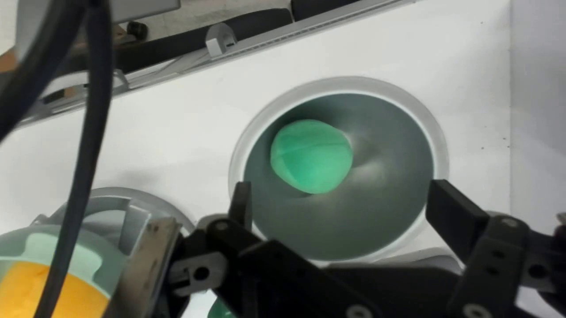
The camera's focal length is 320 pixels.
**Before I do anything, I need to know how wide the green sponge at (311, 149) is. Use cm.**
About 6.3 cm

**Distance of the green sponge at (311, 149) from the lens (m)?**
About 0.236 m

